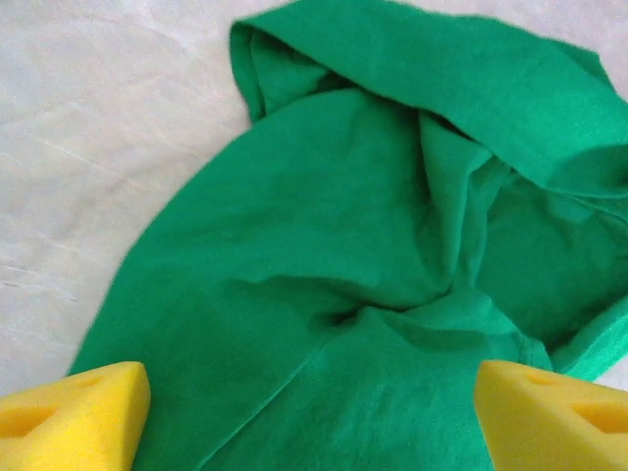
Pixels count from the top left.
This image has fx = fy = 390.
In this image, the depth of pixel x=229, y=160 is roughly 17.5 cm.
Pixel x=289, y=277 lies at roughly 16.1 cm from the camera.
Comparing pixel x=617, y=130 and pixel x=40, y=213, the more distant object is pixel x=617, y=130.
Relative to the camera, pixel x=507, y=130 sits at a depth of 20.4 cm.
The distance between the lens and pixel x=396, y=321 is 17.2 cm.
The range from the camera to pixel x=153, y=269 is 14.7 cm.
